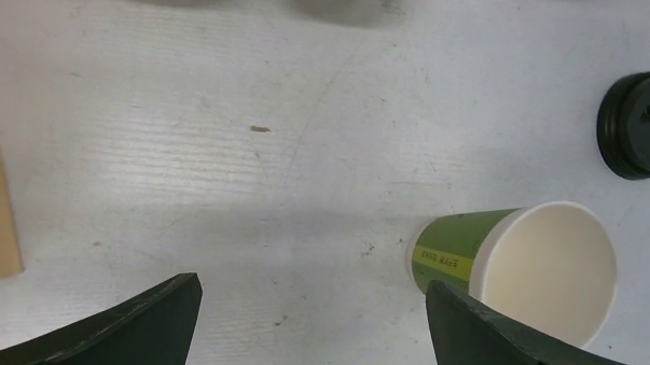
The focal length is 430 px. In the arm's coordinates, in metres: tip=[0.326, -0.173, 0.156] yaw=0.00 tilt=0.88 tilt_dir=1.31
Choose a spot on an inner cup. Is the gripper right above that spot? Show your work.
Inner cup: at (544, 270)
Where the gripper would land: (256, 253)
Error right in the image: about 0.149 m
Error up in the image: about -0.004 m
Image right, in the arm's axes = (cos(yaw), sin(yaw)) = (cos(0.00), sin(0.00)) = (1.000, 0.000)
Image up, in the arm's axes = (-sin(yaw), cos(yaw)) = (0.000, 1.000)
Move = error right * image right + error up * image up = 0.149 * (1.000, 0.000) + (-0.004) * (0.000, 1.000) = (0.149, -0.004) m
Goal = tip + move = (0.326, -0.173) + (0.149, -0.004) = (0.475, -0.177) m
Length of the move = sqrt(0.149^2 + (-0.004)^2) = 0.149 m
Lined up (within 0.02 m)? 0.149 >= 0.02, so no
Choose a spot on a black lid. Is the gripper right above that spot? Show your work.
Black lid: at (635, 114)
Where the gripper would land: (256, 253)
Error right in the image: about 0.300 m
Error up in the image: about 0.112 m
Image right, in the arm's axes = (cos(yaw), sin(yaw)) = (cos(0.00), sin(0.00)) = (1.000, 0.000)
Image up, in the arm's axes = (-sin(yaw), cos(yaw)) = (0.000, 1.000)
Move = error right * image right + error up * image up = 0.300 * (1.000, 0.000) + 0.112 * (0.000, 1.000) = (0.300, 0.112) m
Goal = tip + move = (0.326, -0.173) + (0.300, 0.112) = (0.626, -0.061) m
Length of the move = sqrt(0.300^2 + 0.112^2) = 0.320 m
Lined up (within 0.02 m)? 0.320 >= 0.02, so no
